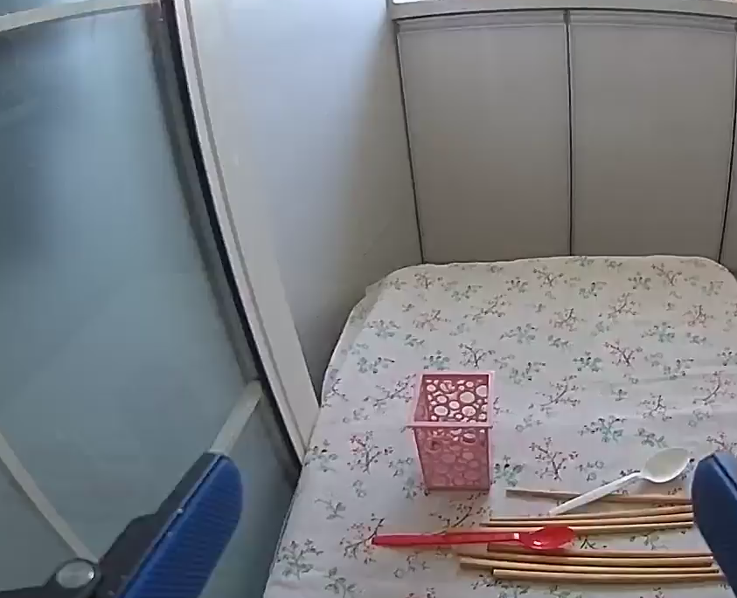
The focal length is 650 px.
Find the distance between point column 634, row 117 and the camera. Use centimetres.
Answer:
105.5 cm
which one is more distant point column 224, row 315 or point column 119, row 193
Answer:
point column 224, row 315
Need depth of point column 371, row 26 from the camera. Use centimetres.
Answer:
102.9 cm
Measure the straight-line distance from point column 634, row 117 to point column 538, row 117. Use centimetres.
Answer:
22.1 cm
